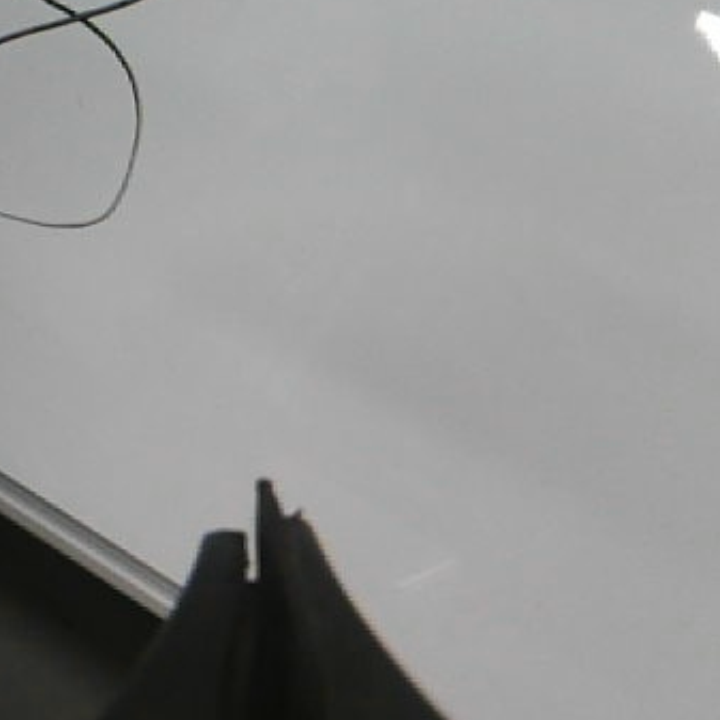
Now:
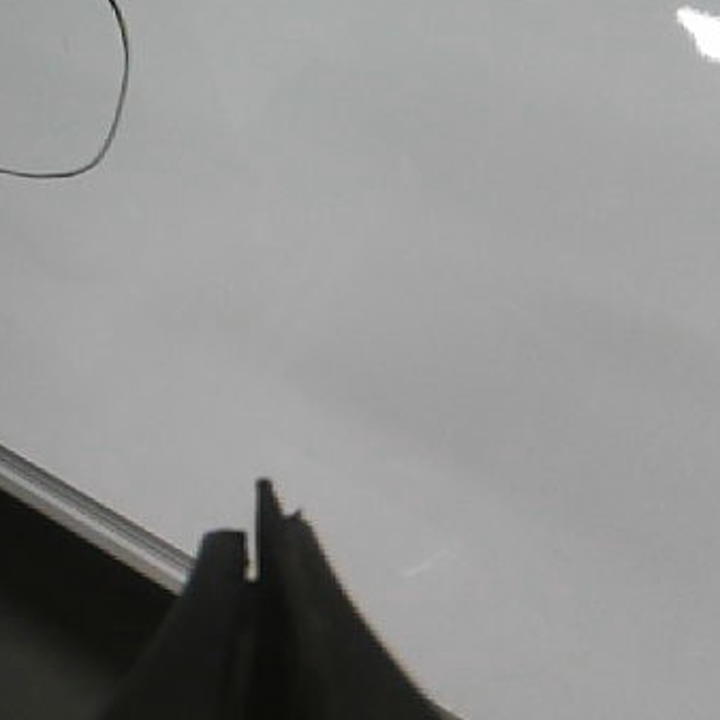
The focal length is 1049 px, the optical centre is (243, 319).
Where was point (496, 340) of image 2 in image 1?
[484, 406]
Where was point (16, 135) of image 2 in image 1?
[31, 187]
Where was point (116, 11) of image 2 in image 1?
[130, 75]
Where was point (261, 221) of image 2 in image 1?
[264, 281]
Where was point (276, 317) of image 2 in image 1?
[276, 372]
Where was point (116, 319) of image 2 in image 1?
[123, 365]
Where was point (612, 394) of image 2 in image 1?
[591, 462]
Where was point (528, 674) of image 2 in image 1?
[507, 719]
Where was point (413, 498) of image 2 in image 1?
[402, 550]
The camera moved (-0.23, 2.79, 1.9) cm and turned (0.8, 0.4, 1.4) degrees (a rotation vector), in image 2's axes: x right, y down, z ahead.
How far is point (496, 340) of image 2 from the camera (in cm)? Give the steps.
Match in image 1: (484, 406)
Lens distortion: small
Corrected for the turn = (484, 406) rotated by (-0.8, -0.4, -1.4) degrees = (479, 415)
Disparity in y = 415 - 340 = 75 px
Pixels from centre = 415 - 319 = 96 px
Depth = (focal length * move down - pixels from centre * move ahead) / disparity = (1049 * 2.79 - 96 * 1.9) / 75 = (2926.71 - 182.4) / 75 = 2744.31 / 75 = 36.6 cm
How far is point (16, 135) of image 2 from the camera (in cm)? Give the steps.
Match in image 1: (31, 187)
Lens distortion: small
Corrected for the turn = (31, 187) rotated by (-0.8, -0.4, -1.4) degrees = (21, 207)
Disparity in y = 207 - 135 = 72 px
Pixels from centre = 207 - 319 = -112 px
Depth = (focal length * move down - pixels from centre * move ahead) / disparity = (1049 * 2.79 - (-112) * 1.9) / 72 = (2926.71 - (-212.8)) / 72 = 3139.51 / 72 = 43.6 cm
